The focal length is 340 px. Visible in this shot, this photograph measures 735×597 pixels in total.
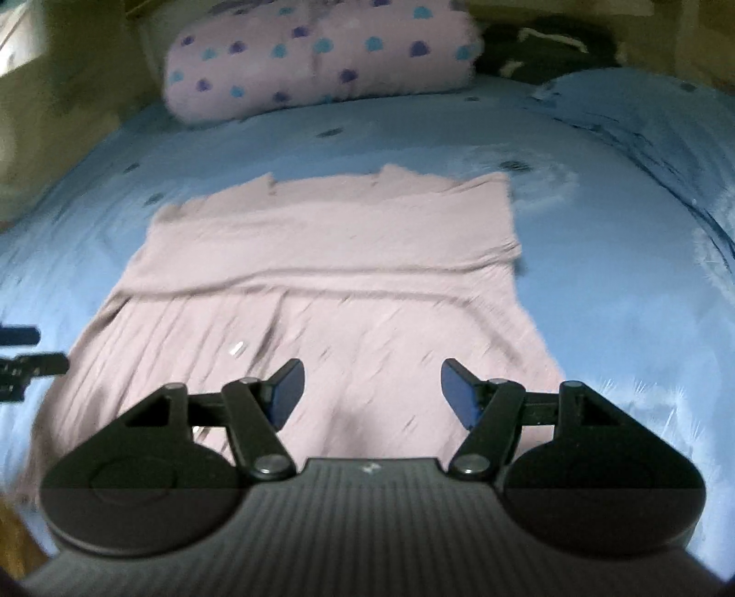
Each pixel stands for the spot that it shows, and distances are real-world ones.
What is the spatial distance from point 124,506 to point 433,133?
0.603 metres

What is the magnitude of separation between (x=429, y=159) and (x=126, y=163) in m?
0.913

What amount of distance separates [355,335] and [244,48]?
0.827 m

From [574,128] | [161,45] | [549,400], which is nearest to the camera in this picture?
[549,400]

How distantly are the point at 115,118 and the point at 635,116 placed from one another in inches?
69.32

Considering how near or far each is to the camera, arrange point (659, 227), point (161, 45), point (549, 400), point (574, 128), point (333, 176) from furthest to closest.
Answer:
1. point (161, 45)
2. point (574, 128)
3. point (333, 176)
4. point (659, 227)
5. point (549, 400)

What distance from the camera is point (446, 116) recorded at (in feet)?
2.001

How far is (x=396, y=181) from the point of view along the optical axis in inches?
15.29

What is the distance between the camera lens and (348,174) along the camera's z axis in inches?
17.21

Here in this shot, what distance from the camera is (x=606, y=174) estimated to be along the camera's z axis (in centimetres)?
37.1

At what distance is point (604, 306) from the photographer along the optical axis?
0.741 ft

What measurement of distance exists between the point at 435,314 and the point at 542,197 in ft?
0.710

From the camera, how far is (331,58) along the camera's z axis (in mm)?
670

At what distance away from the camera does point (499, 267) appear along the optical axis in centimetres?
25.6

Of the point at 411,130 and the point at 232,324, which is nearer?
the point at 232,324

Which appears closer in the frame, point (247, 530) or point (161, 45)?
point (247, 530)

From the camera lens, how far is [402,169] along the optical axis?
1.309 ft

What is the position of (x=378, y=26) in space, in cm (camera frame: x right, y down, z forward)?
(1.2, -58.6, 61.3)

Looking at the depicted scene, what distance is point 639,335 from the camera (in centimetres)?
19.9

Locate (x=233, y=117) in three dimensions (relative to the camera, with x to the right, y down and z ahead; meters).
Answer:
(-0.391, -0.469, 0.820)

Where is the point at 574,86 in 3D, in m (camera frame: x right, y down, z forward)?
(0.420, -0.414, 0.530)

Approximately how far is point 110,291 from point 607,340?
51.8cm

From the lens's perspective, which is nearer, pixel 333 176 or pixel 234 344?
pixel 234 344
